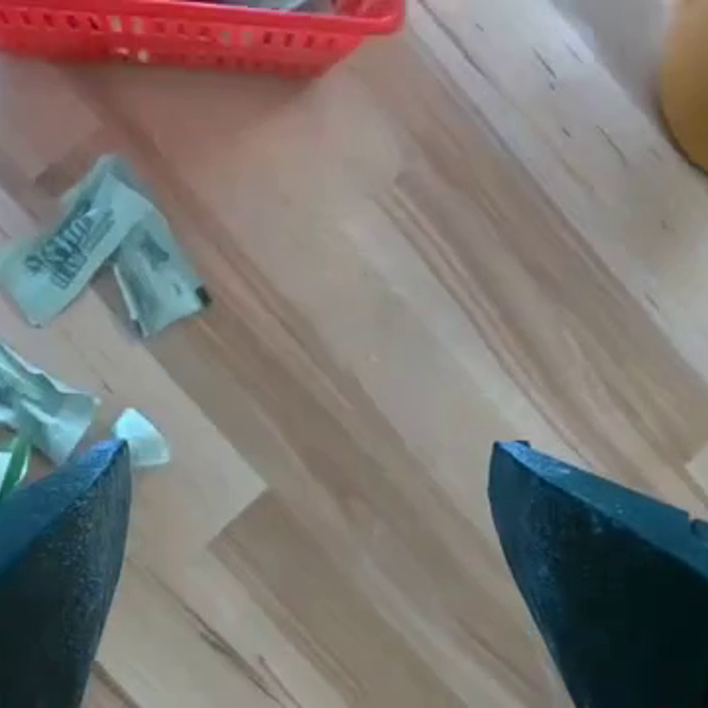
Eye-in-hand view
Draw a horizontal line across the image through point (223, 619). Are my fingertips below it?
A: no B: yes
A
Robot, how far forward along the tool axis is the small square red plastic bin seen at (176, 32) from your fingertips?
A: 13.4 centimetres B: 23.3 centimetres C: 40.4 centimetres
A
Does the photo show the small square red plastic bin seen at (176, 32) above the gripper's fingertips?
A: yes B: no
A
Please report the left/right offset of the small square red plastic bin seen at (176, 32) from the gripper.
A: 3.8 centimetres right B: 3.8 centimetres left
B
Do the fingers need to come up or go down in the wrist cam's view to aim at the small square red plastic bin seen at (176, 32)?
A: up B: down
A
